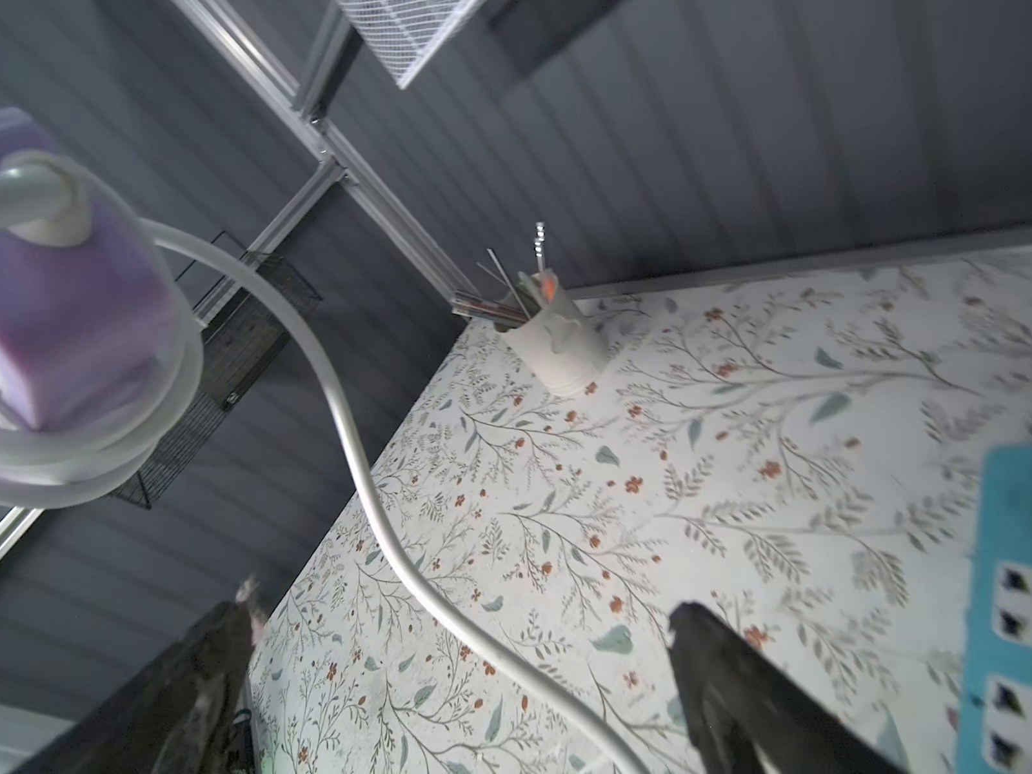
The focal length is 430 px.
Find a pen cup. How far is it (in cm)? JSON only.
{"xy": [558, 345], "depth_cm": 48.6}
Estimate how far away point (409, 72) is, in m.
0.383
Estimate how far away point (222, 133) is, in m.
0.711
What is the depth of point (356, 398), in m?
0.847
